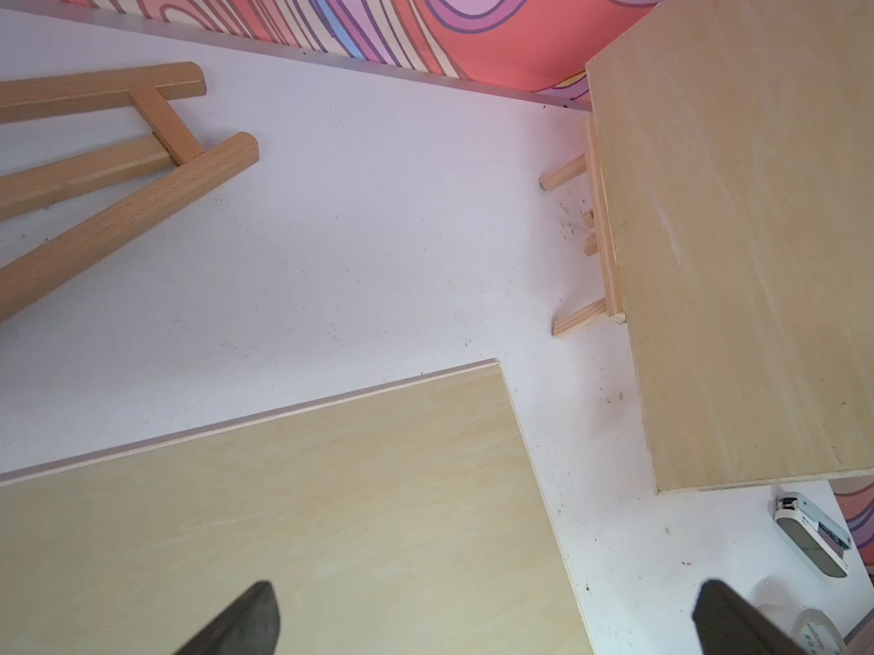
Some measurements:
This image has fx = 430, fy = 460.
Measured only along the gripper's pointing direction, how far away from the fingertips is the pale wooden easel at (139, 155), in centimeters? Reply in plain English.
Along the gripper's pointing direction, the pale wooden easel at (139, 155) lies ahead of the fingertips by 28.7 cm.

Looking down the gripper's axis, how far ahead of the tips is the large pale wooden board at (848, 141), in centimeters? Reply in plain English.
The remaining forward travel before the fingers are even with the large pale wooden board at (848, 141) is 27.1 cm.

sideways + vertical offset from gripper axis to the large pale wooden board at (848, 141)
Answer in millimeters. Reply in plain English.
The alignment correction needed for the large pale wooden board at (848, 141) in the tool frame is 255 mm right and 83 mm up.

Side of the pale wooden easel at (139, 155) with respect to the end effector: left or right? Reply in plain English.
To center on the pale wooden easel at (139, 155), the arm must translate left.

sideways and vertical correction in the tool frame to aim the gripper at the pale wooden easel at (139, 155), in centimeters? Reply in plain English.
The in-plane displacement from the gripper axis to the pale wooden easel at (139, 155) amounts to 25.6 cm left and 7.4 cm up.

